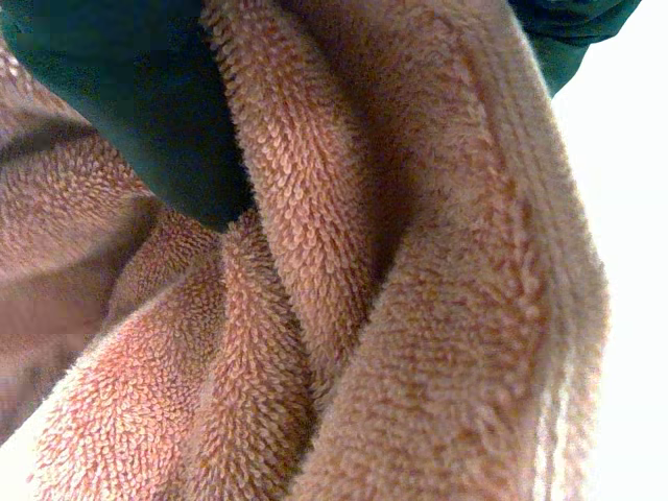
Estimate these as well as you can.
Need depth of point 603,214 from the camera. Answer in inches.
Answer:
22.2 in
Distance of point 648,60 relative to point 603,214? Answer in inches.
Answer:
8.2 in
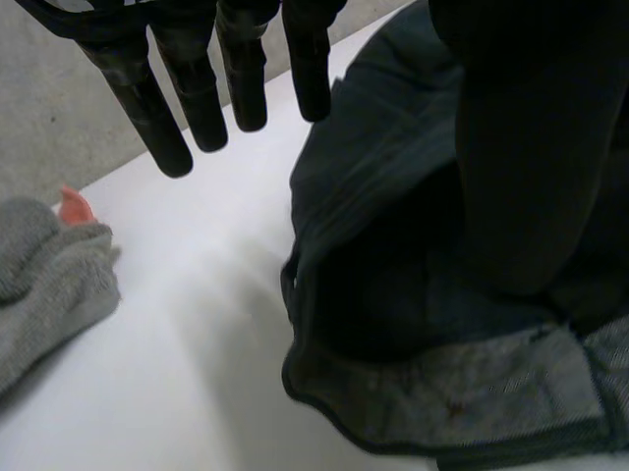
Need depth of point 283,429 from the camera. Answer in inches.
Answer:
6.4 in
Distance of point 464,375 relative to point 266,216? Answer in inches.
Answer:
7.6 in
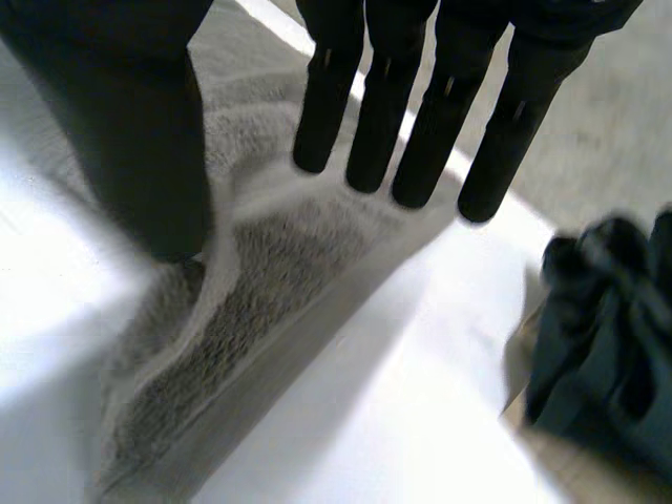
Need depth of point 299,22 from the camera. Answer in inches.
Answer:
24.7 in
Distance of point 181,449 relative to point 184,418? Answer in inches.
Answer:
0.4 in
